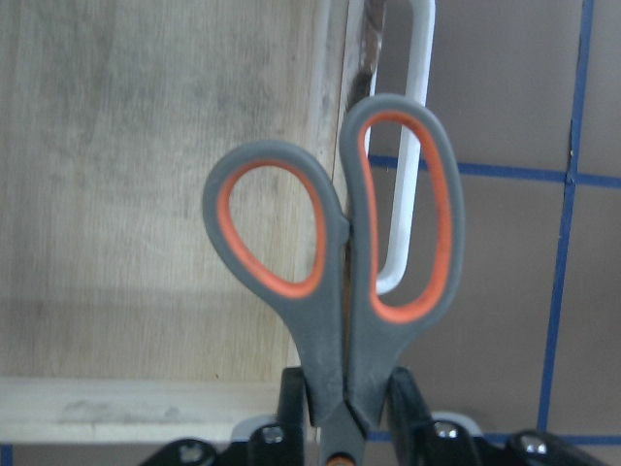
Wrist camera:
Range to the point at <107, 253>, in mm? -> 248
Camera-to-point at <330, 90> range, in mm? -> 233
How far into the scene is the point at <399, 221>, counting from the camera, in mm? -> 244
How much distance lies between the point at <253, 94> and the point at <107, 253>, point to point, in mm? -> 120
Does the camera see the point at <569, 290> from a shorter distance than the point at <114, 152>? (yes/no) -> No
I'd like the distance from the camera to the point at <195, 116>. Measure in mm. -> 250
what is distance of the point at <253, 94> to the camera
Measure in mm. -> 255
